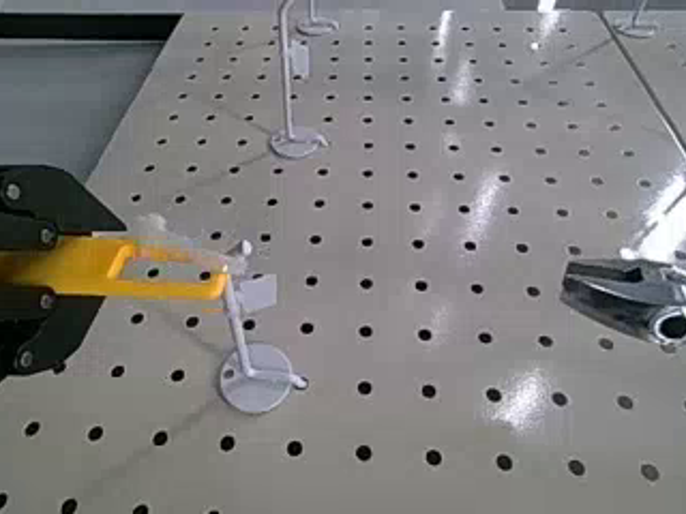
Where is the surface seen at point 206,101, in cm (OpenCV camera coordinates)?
(-10.5, -12.0, 35.2)

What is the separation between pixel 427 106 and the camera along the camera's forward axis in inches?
13.78

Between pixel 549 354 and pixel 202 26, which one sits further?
pixel 202 26

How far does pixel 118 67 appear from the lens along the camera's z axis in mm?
442

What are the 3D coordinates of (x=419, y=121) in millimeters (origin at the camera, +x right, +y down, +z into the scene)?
(54, -98, 338)

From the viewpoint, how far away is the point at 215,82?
0.370 meters

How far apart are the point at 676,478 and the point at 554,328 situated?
7.4cm

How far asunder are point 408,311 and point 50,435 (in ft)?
0.567

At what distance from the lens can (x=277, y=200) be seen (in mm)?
284

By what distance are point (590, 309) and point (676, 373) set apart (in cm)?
12.5

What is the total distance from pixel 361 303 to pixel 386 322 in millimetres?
17

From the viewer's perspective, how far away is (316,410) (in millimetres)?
203

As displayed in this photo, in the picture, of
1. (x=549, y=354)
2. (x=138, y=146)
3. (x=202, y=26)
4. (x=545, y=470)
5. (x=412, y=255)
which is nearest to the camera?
(x=545, y=470)

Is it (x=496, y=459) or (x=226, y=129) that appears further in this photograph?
(x=226, y=129)

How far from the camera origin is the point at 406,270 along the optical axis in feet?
0.830

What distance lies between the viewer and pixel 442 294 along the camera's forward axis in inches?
9.59

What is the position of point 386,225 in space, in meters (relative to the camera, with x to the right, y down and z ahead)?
(0.025, -0.018, 0.273)

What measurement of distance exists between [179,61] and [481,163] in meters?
0.269

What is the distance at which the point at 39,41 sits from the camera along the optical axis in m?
0.476

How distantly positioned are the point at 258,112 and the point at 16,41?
1.123 ft

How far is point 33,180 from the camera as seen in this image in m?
0.096

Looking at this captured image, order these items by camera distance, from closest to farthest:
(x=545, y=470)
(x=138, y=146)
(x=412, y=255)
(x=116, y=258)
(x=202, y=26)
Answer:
(x=116, y=258) → (x=545, y=470) → (x=412, y=255) → (x=138, y=146) → (x=202, y=26)

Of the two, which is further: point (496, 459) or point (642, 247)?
point (642, 247)
